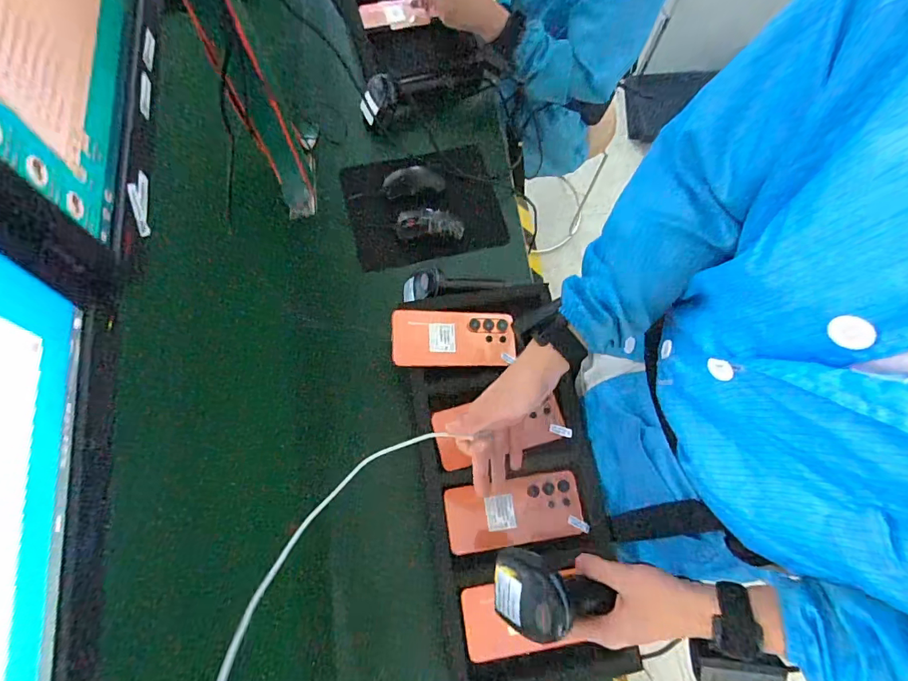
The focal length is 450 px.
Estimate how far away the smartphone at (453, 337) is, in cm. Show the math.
Edges: (391, 338), (515, 338)
Actual size across the view ~ 17.3 cm
Apparent size = 515 - 391 = 124 px
Depth = focal length * actual size / apparent size = 450 * 17.3 / 124 = 62.8 cm
